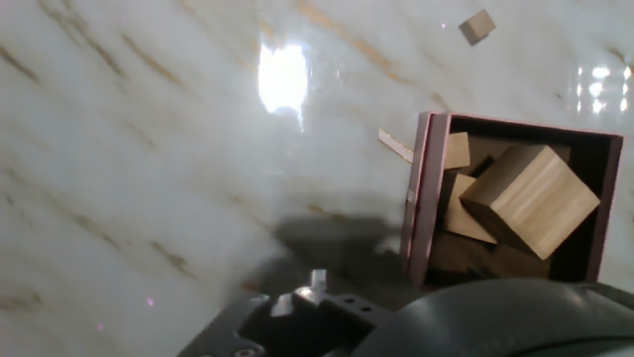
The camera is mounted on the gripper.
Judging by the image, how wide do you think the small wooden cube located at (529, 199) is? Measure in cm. 7.5 centimetres
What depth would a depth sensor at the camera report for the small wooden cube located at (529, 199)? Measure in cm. 31.6 centimetres
